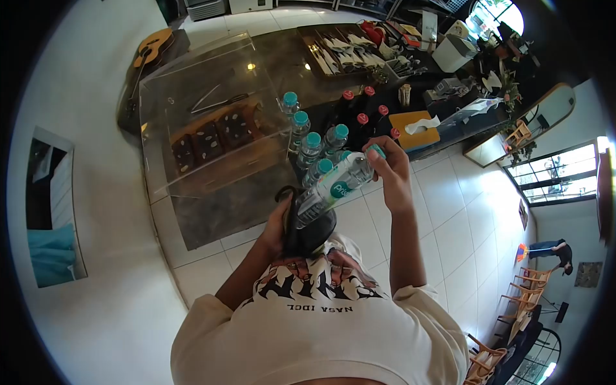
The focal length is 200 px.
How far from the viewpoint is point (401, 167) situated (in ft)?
0.971

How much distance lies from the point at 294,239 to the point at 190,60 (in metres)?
0.824

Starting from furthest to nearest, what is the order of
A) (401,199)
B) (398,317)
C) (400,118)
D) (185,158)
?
(400,118) → (185,158) → (401,199) → (398,317)

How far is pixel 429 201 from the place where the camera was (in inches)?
64.20

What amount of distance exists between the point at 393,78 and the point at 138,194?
1959mm

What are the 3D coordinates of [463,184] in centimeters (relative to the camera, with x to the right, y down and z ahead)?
(177.6, -9.9, 174.1)

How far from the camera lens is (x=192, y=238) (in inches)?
21.61

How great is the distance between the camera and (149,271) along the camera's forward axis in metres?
1.009

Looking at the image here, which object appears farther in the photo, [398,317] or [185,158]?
[185,158]

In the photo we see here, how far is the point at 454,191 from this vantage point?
171.1cm

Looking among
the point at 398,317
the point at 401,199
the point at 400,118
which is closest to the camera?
the point at 398,317

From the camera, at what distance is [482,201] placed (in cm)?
173.5

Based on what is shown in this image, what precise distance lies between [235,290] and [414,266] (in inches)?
14.80

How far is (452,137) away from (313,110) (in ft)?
2.244

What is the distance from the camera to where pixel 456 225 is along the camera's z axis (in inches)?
65.00

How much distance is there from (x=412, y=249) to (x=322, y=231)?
0.179m

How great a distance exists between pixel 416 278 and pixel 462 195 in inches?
79.13

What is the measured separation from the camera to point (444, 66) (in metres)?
0.635

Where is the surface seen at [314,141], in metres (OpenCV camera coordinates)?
(0.014, -0.112, 0.423)

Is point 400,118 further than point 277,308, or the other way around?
point 400,118

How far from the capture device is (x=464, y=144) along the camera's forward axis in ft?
5.619

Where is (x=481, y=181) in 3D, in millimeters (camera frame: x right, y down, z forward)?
(2163, -155, 1765)
